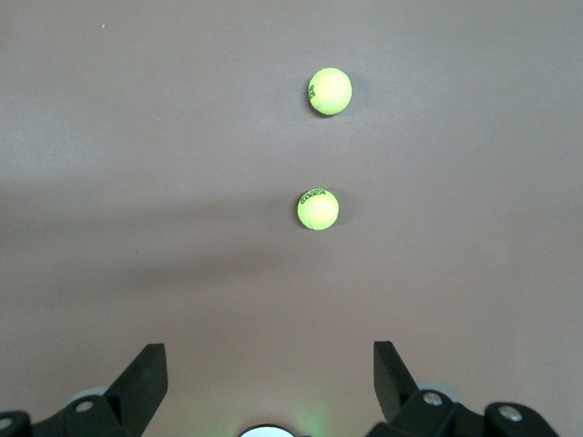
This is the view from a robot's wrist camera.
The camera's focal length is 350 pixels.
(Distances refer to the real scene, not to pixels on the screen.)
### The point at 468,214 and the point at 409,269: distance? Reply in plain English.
Roughly 14.5 cm.

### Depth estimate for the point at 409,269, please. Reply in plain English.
65.0 cm from the camera.

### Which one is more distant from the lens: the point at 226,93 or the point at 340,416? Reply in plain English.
Probably the point at 340,416.

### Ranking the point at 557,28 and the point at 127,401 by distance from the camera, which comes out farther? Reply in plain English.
The point at 557,28 sits farther back.

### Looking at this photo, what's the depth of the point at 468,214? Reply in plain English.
63.2 cm from the camera.

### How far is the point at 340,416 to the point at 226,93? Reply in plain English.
Around 65.5 cm, point to point.

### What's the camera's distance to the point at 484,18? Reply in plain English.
About 56.4 cm.

